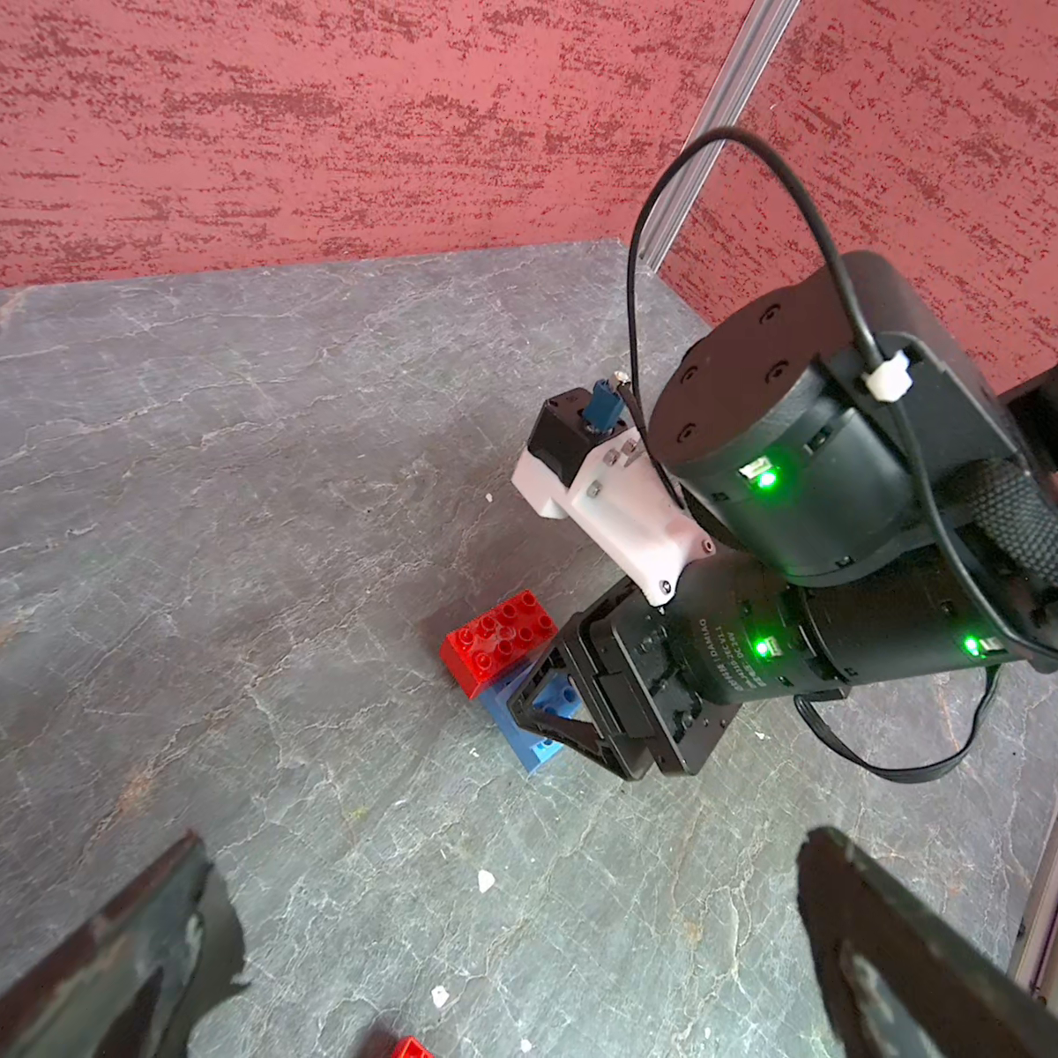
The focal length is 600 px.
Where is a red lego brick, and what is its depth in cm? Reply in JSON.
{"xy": [511, 629], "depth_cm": 34.2}
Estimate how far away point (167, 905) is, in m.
0.082
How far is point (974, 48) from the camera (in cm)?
55.1
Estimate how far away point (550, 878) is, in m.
0.308
